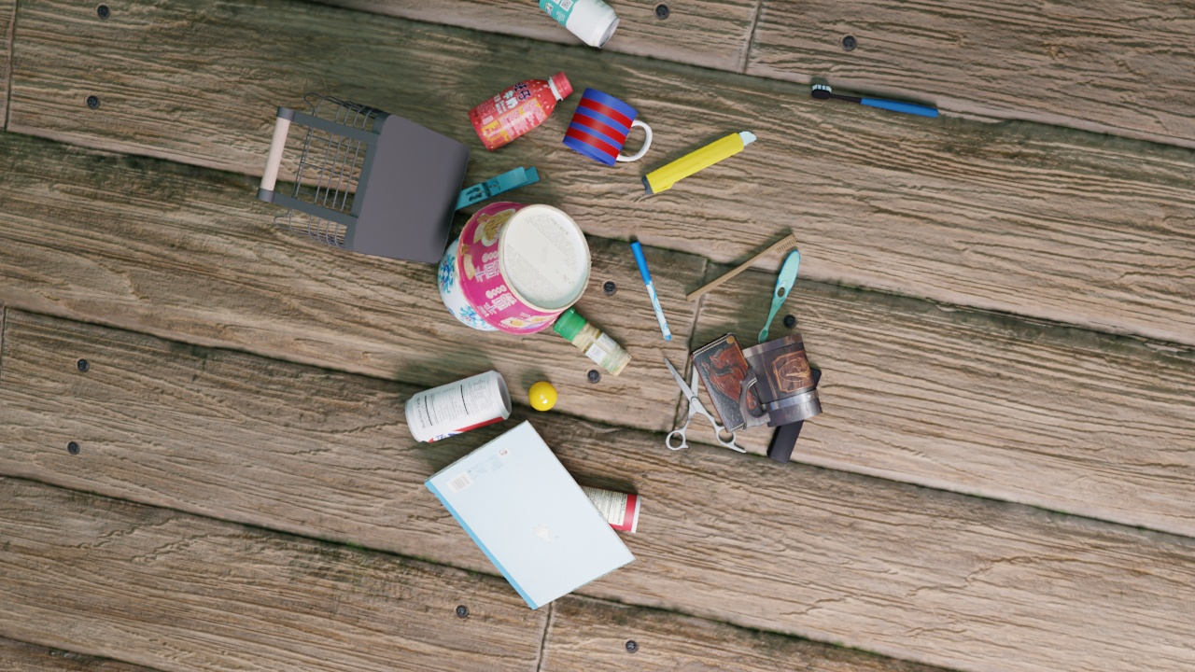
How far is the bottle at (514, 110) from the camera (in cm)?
113.7
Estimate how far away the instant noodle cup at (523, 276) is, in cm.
109.8
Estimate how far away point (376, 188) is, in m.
0.993
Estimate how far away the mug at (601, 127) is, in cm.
113.3
